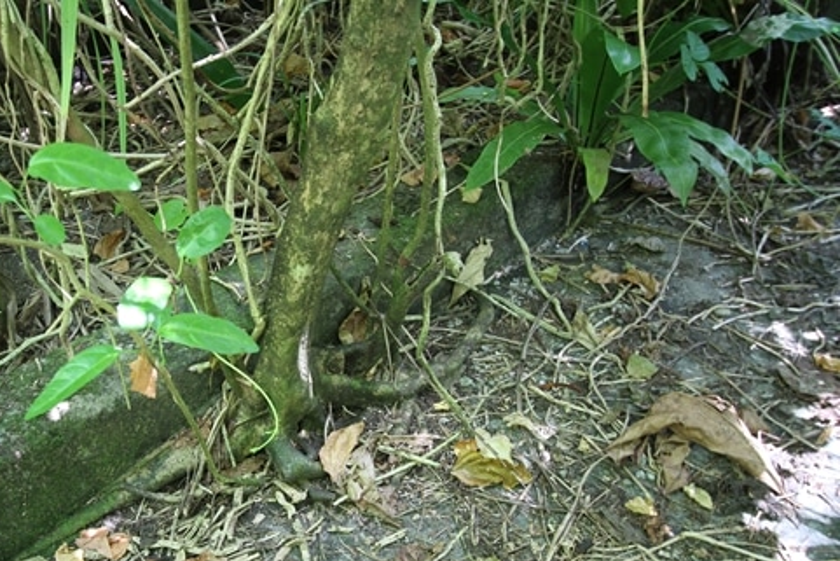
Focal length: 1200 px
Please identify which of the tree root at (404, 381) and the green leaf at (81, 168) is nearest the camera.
The green leaf

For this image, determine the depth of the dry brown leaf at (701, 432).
1.87 m

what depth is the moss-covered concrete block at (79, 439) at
1.81 m

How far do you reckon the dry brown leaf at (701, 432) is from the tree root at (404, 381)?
0.48 m

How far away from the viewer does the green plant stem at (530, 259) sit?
2.22 m

